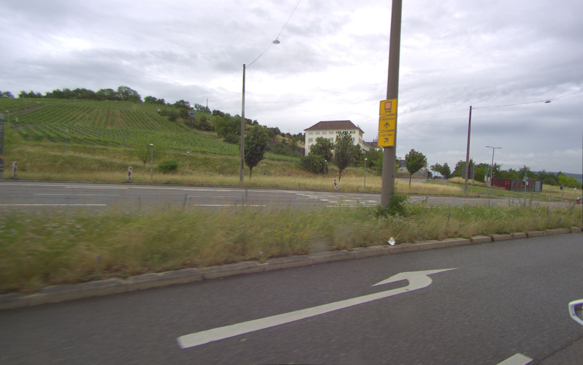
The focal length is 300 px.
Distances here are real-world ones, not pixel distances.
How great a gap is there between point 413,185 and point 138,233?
142 feet

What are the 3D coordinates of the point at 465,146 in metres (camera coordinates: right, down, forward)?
(23.19, -4.93, 40.38)

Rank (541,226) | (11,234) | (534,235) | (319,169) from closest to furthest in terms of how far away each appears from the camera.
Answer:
(11,234)
(534,235)
(541,226)
(319,169)

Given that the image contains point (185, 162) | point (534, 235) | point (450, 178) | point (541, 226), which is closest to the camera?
point (534, 235)

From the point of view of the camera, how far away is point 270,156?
77613mm

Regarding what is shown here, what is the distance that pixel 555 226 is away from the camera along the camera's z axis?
35.1 feet

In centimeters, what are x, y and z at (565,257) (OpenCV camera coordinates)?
(581, 149, 640)

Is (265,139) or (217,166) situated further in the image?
(217,166)

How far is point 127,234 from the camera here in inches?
220

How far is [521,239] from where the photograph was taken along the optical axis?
27.1 ft

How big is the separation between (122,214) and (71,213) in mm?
1036

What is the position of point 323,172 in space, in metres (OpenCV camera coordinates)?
(6.62, -2.67, 66.39)

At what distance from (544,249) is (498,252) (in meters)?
1.50

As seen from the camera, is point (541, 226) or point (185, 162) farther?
point (185, 162)

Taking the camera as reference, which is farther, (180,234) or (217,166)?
(217,166)

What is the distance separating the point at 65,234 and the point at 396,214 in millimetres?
7159

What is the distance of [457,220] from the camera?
28.6ft

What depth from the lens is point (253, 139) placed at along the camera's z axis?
119 ft

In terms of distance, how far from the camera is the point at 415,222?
25.7 ft

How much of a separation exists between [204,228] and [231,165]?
53.0 metres

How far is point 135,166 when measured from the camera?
45.2 metres

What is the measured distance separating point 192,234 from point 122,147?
5770cm

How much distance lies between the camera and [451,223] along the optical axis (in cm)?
812
